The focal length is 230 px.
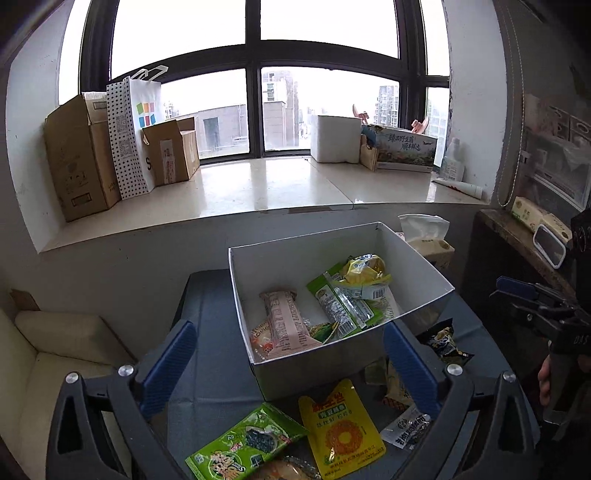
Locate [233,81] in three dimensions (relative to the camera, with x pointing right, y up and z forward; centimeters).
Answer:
(-23.2, 70.2, 69.5)

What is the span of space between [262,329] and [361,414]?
19.5 centimetres

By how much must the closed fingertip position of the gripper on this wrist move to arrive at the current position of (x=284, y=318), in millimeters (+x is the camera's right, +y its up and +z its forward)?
(-10, -55, 187)

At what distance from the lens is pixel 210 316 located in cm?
38.7

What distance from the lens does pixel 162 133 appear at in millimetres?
543

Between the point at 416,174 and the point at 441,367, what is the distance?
33.99 inches

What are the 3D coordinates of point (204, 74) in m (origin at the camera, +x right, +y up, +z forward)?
(-0.350, 0.729, 0.643)

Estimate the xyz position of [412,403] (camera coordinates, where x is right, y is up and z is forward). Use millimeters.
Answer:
(165, -202, 229)

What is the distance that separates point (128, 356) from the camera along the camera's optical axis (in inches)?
24.53

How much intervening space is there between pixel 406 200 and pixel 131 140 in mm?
789

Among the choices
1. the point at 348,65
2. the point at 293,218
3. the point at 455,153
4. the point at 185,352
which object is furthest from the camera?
the point at 348,65

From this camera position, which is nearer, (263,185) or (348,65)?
(263,185)

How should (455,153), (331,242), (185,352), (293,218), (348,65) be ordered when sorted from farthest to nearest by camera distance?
(348,65)
(455,153)
(293,218)
(331,242)
(185,352)

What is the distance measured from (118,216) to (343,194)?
0.589 m

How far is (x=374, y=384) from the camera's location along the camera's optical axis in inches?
10.79

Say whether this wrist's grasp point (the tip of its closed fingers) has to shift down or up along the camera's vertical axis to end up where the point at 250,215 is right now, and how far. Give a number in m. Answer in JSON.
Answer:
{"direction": "up", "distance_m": 0.115}

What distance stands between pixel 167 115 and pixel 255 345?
3.088ft

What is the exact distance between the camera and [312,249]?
0.397 meters

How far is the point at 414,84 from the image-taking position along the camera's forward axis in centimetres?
72.0

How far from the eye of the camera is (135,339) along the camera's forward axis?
0.598m

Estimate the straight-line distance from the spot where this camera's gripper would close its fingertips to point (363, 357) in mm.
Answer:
188

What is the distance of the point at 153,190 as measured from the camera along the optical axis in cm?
61.3

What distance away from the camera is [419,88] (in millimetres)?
713

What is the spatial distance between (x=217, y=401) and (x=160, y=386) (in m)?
0.250

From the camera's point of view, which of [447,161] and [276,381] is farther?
[447,161]

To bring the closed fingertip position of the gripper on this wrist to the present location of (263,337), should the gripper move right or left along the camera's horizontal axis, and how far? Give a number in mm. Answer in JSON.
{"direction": "left", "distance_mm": 41}

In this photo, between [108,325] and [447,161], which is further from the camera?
[447,161]
